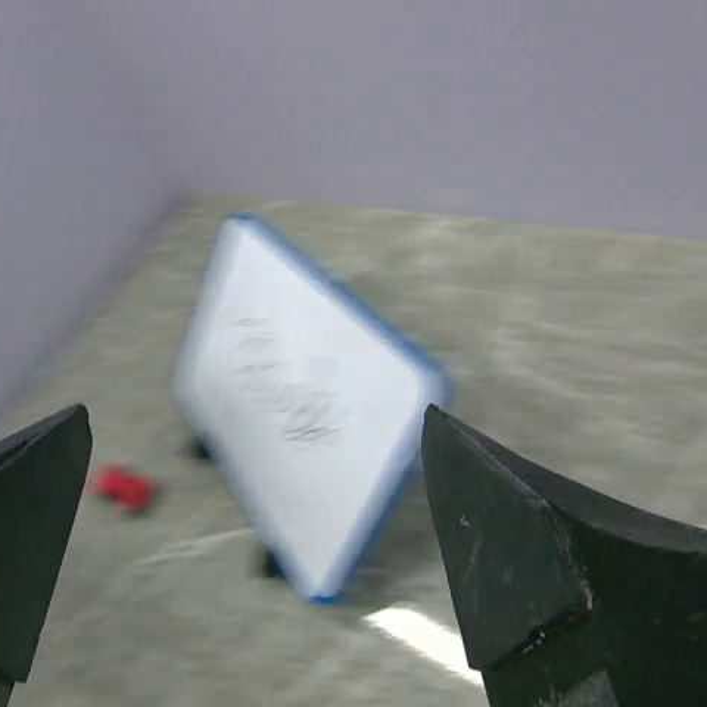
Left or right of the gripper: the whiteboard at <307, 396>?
right
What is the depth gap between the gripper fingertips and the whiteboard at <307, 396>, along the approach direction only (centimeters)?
17.8 cm
